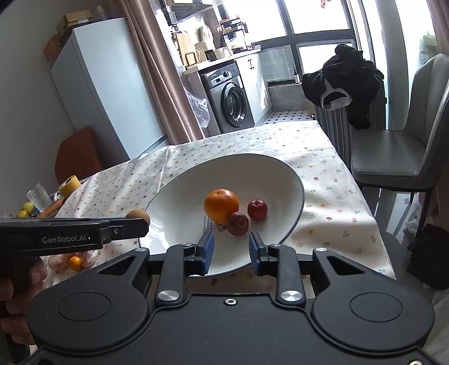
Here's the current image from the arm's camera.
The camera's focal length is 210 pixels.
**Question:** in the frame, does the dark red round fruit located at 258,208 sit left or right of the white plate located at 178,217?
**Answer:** right

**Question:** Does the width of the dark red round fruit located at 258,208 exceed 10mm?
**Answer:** yes

